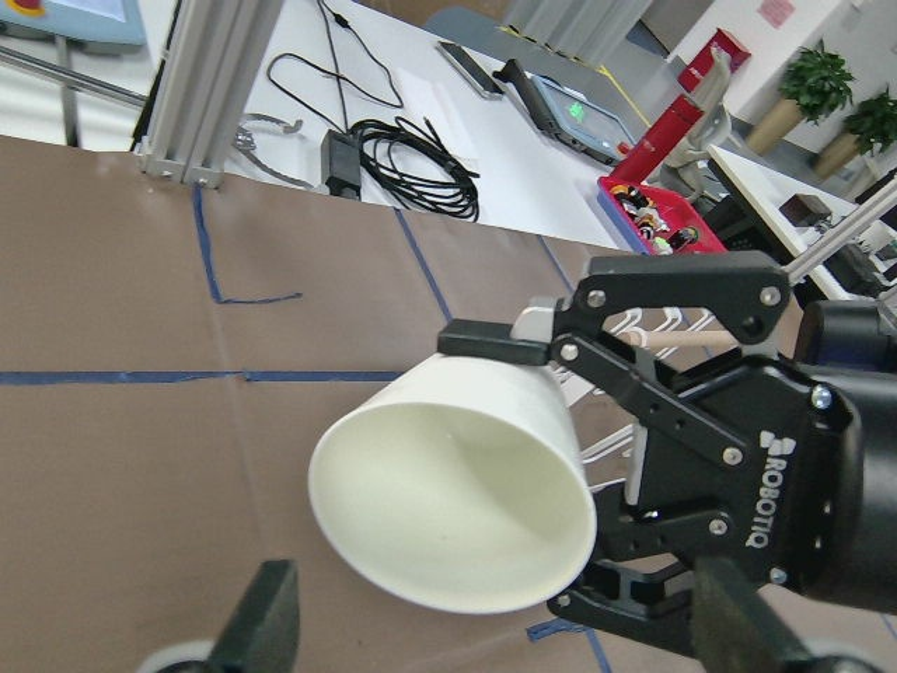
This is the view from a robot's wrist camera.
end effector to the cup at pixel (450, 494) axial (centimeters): 9.7
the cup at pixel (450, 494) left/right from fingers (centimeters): left: 1.4
